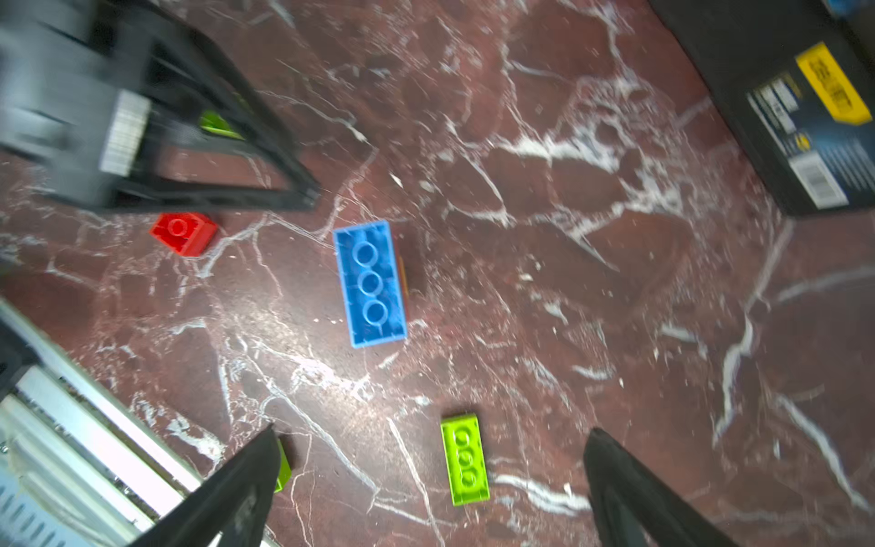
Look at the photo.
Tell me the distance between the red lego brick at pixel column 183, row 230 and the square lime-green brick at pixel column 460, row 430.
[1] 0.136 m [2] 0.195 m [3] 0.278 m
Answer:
3
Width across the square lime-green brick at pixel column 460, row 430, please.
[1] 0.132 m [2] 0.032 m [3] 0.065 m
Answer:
2
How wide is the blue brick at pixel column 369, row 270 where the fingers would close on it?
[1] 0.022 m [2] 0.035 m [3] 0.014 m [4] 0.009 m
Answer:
2
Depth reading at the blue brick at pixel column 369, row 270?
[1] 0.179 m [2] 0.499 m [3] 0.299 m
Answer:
1
